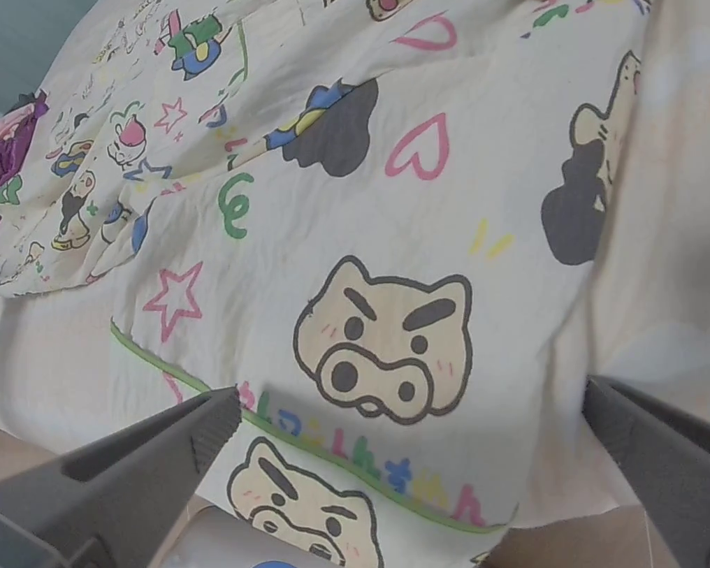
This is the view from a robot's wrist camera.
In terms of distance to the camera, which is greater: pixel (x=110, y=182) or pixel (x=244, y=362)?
Pixel (x=110, y=182).
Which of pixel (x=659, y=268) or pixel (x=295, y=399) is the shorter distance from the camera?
Pixel (x=659, y=268).
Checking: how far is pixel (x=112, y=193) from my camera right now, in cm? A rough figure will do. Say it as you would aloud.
Twenty centimetres.
